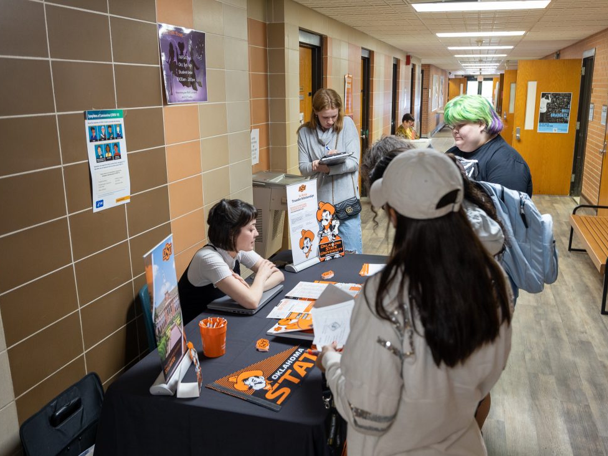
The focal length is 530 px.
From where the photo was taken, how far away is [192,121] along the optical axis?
3.25 meters

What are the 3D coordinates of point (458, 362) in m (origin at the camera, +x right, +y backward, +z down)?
(0.34, -1.17, 0.30)

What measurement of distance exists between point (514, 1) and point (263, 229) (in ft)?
10.1

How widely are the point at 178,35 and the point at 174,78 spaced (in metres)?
0.25

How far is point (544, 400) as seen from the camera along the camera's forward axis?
3.03 metres

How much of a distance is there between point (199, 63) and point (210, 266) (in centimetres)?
148

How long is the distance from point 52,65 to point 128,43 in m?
0.57

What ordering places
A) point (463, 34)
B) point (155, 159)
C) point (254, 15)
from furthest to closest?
point (463, 34), point (254, 15), point (155, 159)

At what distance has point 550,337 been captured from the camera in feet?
12.5

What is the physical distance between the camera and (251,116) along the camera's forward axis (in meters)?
4.62

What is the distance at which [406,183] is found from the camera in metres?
1.14

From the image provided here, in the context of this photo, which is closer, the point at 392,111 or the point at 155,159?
the point at 155,159

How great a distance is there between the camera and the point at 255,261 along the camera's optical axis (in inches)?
110

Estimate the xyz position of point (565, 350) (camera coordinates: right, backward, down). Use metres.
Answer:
(1.78, -3.62, 0.83)

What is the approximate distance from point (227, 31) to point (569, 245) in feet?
14.0

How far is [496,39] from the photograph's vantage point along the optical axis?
8534 millimetres

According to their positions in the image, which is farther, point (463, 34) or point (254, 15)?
point (463, 34)

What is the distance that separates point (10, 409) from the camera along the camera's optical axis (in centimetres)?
200

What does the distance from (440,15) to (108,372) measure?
5.01 meters

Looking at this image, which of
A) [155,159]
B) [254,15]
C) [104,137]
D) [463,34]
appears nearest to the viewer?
[104,137]

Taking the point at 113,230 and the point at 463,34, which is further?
the point at 463,34

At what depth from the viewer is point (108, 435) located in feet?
5.83

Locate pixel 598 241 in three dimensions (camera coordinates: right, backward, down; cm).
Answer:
(257, -463, 12)
